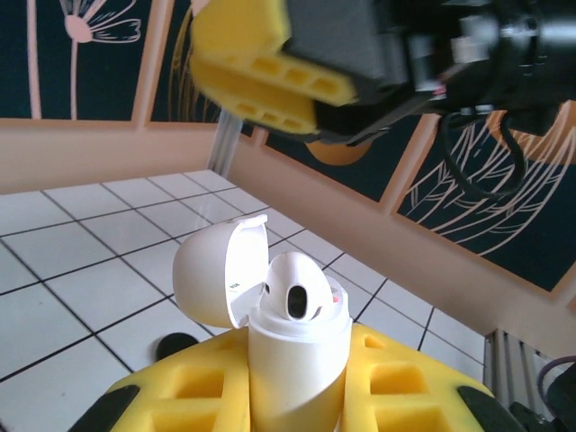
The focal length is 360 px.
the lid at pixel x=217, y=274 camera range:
2.6in
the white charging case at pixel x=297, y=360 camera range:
2.5in
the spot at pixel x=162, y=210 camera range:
25.2in
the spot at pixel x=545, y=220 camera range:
24.5in
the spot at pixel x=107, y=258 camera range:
18.8in
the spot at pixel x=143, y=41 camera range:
23.6in
